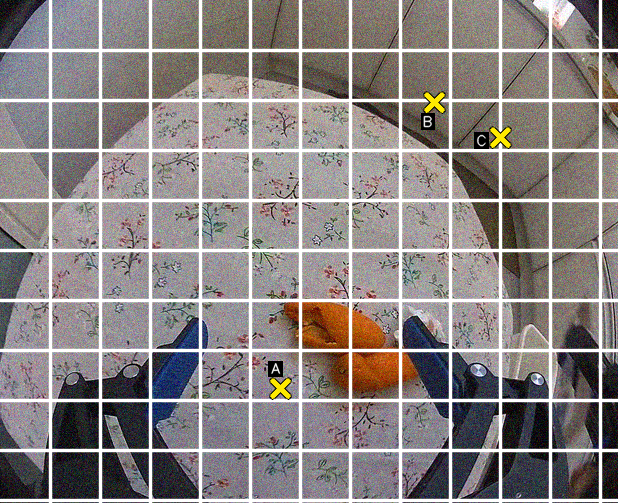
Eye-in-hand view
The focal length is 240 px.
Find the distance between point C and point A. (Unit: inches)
Point C and point A sit about 39.9 inches from each other.
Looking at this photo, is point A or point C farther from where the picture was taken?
Seen from the camera, of point A and point C the further one is point C.
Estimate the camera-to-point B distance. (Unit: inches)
Relative to the camera, point B sits at a depth of 25.7 inches.
